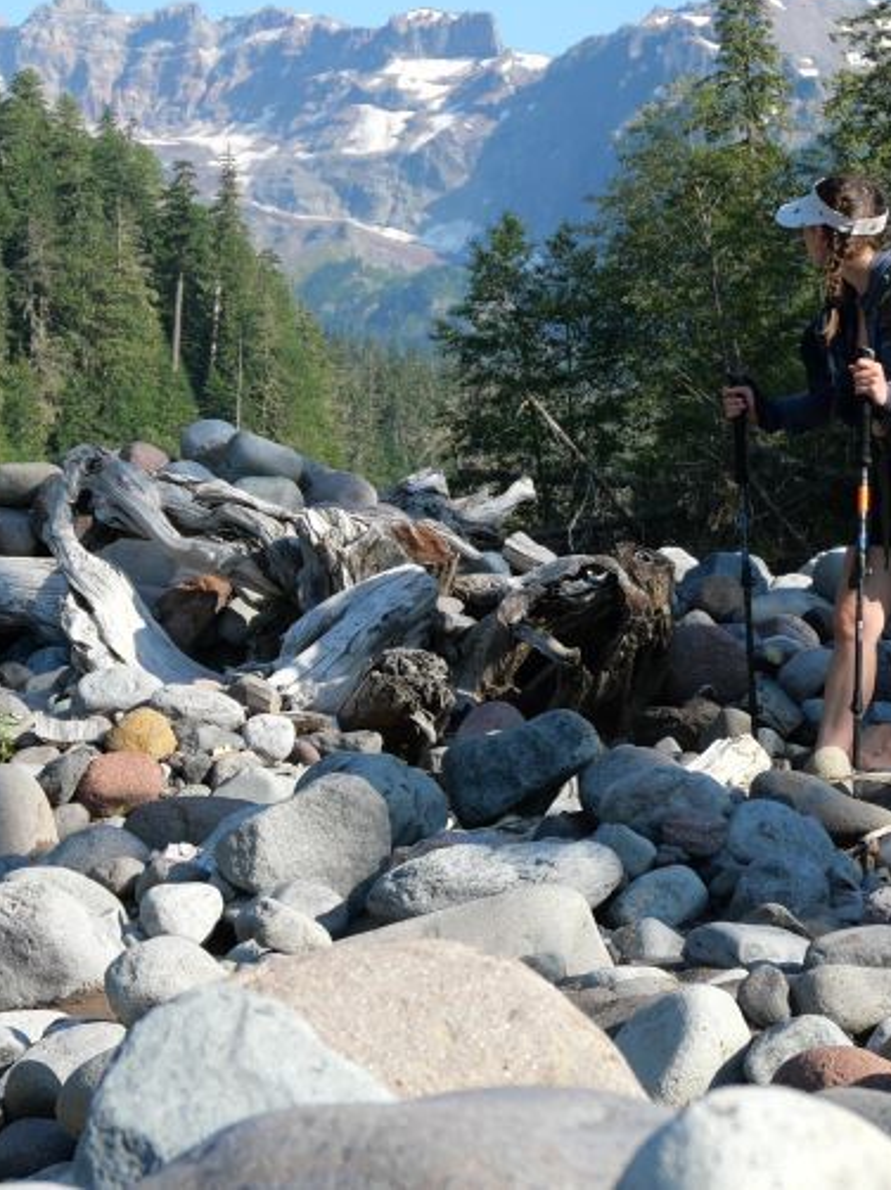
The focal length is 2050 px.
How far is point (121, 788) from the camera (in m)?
7.289
